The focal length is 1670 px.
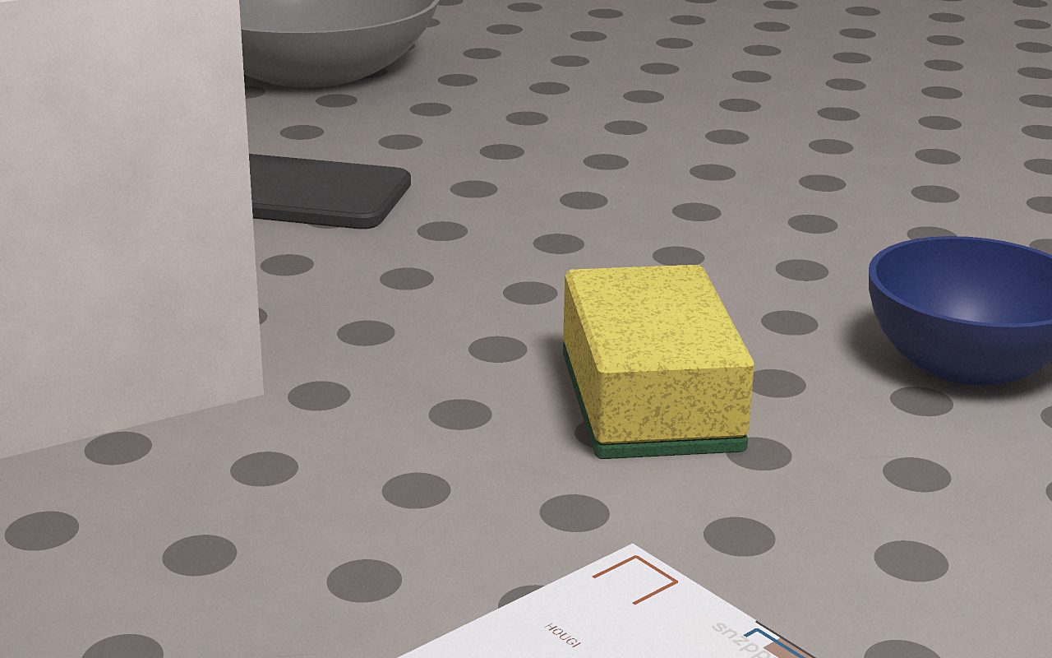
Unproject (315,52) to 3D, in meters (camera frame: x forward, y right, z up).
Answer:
(0.974, -0.123, 0.161)

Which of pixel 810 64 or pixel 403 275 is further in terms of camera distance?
pixel 810 64

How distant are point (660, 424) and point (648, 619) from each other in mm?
177

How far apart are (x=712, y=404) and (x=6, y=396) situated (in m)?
0.260

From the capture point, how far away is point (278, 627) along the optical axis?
0.531 metres

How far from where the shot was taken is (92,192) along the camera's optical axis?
0.600m

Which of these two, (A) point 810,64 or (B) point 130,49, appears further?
(A) point 810,64

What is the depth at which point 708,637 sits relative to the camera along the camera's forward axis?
1.462 ft

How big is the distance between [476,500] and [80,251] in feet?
0.555

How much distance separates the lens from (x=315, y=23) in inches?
43.31

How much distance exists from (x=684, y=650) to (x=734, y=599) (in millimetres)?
111

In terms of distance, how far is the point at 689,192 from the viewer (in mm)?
875

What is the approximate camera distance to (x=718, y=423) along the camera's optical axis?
626 millimetres

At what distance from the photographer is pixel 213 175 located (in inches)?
24.45

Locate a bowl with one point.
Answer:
[969,294]

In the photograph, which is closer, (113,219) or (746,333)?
(113,219)

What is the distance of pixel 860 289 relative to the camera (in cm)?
76.8

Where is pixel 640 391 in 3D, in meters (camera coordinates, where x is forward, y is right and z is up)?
(0.616, 0.042, -0.023)
